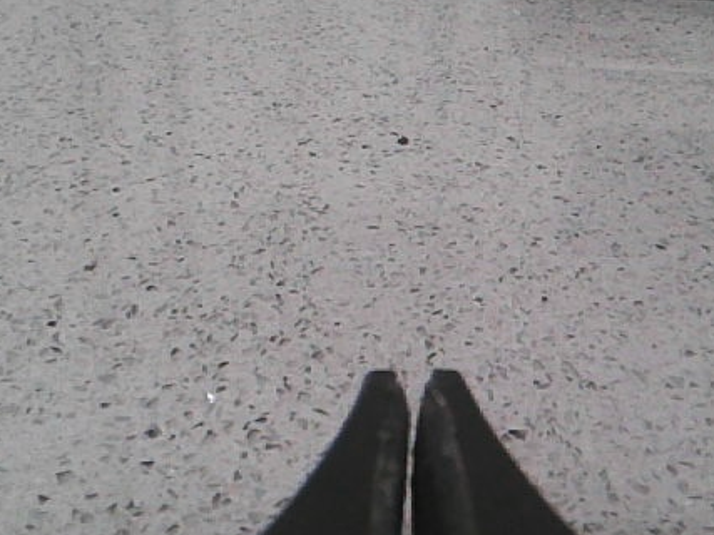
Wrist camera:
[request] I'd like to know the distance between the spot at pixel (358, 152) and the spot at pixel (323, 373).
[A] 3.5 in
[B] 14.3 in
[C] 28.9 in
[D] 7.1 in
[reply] [A]
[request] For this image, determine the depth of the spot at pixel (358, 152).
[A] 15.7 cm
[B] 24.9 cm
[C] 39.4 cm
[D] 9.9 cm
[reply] [B]
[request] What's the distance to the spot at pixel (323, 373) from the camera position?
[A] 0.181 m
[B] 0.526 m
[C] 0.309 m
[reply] [A]
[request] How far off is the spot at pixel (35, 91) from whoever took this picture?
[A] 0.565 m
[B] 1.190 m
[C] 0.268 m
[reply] [C]
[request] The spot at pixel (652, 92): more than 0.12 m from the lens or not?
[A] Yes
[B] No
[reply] [A]
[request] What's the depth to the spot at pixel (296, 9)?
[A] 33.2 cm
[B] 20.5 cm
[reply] [A]
